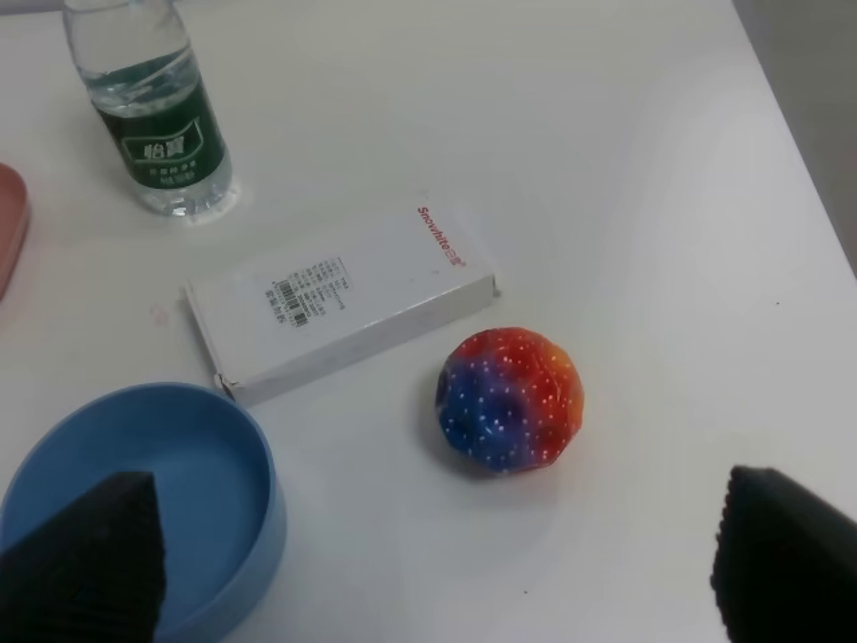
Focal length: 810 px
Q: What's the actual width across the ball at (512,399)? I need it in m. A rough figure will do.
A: 0.07 m
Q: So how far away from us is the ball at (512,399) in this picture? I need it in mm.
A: 354 mm
